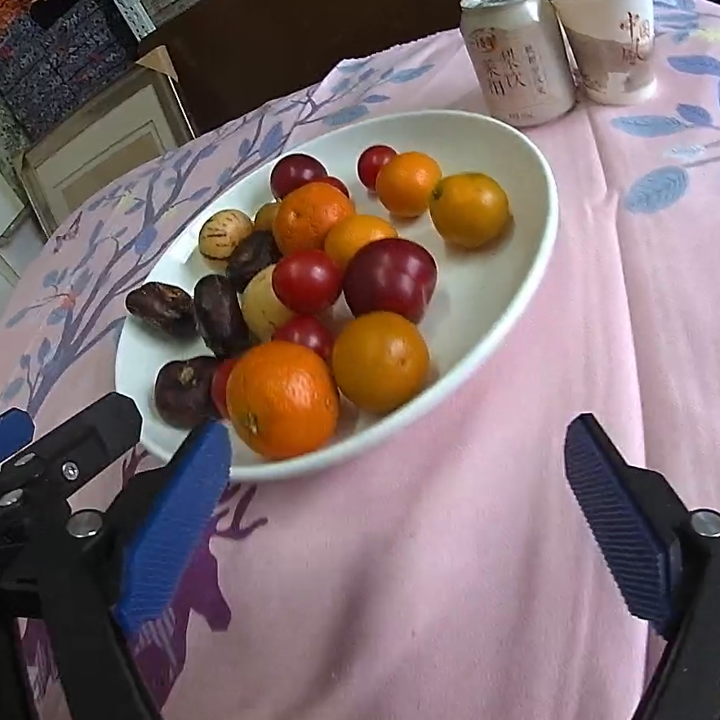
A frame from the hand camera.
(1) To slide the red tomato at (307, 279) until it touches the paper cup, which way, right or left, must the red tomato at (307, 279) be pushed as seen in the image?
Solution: right
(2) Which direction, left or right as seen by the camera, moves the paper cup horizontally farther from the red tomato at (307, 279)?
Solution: right
